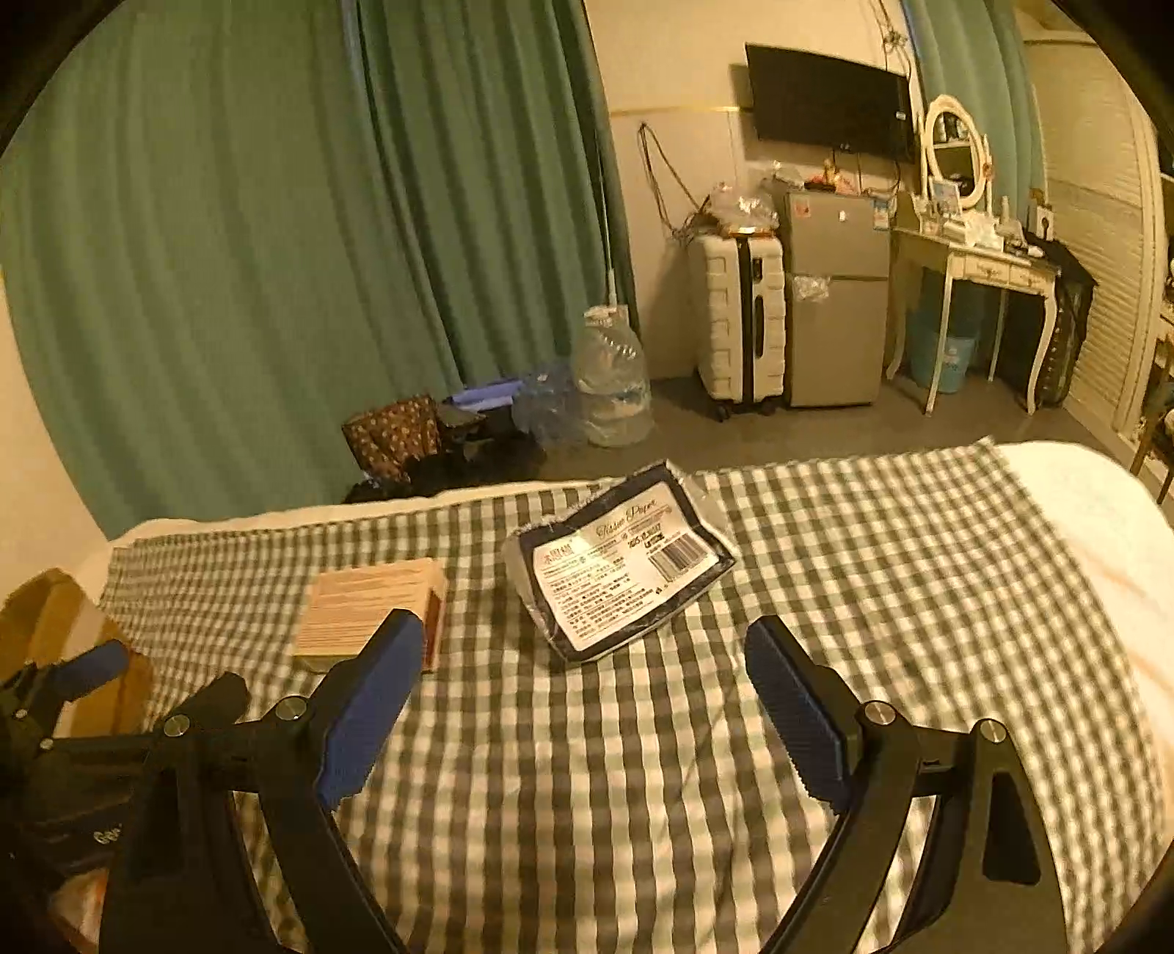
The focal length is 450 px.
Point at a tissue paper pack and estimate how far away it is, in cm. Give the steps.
Pixel: (624, 562)
Edges: (591, 498), (654, 629)
Span in pixels = sqrt((654 - 591)**2 + (629 - 498)**2) = 145 px
True span ~ 8.3 cm
Depth = focal length * true span / span in pixels = 450 * 8.3 / 145 = 25.8 cm
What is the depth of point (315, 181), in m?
0.988
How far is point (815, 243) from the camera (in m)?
1.115
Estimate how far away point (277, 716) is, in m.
0.064
